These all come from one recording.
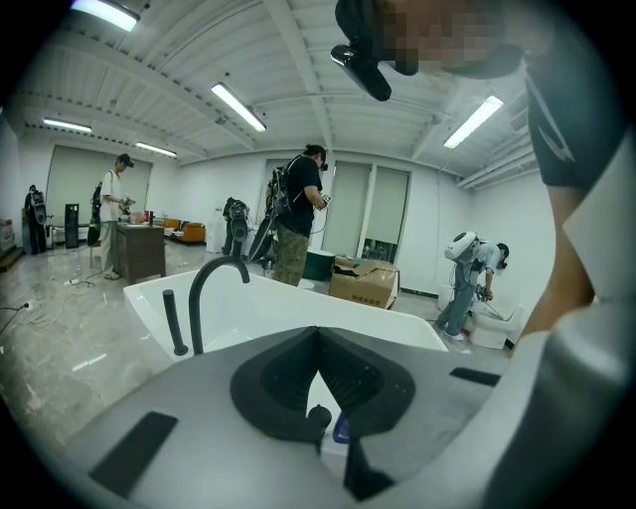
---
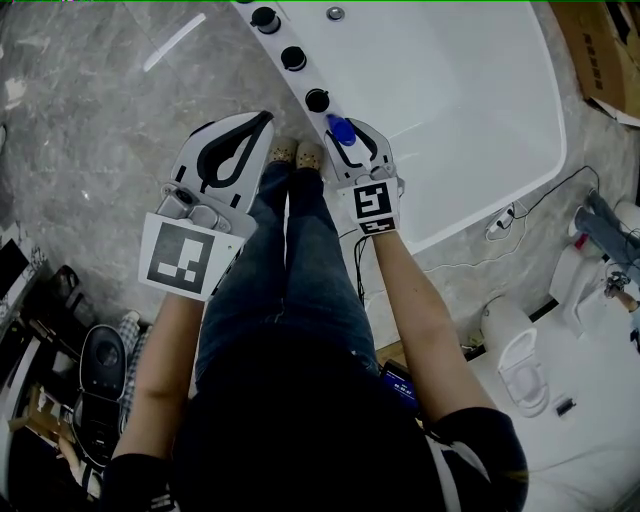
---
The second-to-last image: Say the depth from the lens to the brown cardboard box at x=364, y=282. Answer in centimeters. About 174 centimetres.
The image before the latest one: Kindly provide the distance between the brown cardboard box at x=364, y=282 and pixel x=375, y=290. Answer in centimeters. About 16 centimetres.
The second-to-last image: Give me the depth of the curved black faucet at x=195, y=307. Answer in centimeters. About 26 centimetres.
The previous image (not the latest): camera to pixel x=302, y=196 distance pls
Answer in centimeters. About 118 centimetres.
